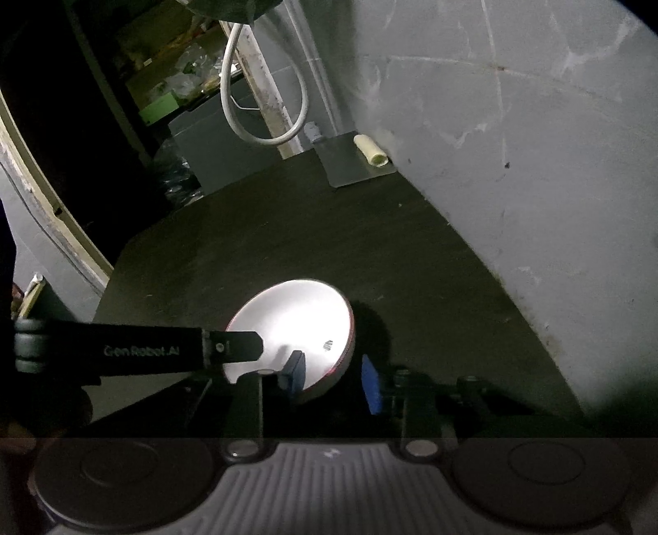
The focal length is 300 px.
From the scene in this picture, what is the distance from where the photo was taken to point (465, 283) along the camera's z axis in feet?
0.672

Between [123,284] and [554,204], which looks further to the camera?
[123,284]

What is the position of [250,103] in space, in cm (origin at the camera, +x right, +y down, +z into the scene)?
(-29.2, -63.5, 90.8)

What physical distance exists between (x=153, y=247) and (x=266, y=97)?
0.444 m

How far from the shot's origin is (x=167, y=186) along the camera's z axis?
4.805 feet

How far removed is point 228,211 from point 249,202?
34mm

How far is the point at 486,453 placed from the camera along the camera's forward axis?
0.048 metres

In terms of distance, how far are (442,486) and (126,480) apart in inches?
2.23

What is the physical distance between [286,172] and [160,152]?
1.551 metres

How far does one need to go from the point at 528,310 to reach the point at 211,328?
253 mm

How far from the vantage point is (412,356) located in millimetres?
182

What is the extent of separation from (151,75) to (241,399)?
213.3cm

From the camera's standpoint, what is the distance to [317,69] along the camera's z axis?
51.4cm

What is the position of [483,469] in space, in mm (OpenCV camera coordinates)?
(28, 35, 44)

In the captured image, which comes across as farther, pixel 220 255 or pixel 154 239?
pixel 154 239

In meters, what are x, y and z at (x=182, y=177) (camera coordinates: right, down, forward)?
(-0.844, -0.597, 1.486)

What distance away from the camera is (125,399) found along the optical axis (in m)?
0.228

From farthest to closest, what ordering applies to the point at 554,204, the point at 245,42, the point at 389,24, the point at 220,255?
the point at 245,42, the point at 220,255, the point at 389,24, the point at 554,204

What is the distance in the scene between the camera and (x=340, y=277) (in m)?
0.249

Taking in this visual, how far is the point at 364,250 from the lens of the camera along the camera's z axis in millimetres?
261

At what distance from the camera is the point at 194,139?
3.065ft

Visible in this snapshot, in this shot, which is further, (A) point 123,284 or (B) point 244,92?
(B) point 244,92

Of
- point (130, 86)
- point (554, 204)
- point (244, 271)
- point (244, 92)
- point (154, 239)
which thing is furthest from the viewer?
point (130, 86)
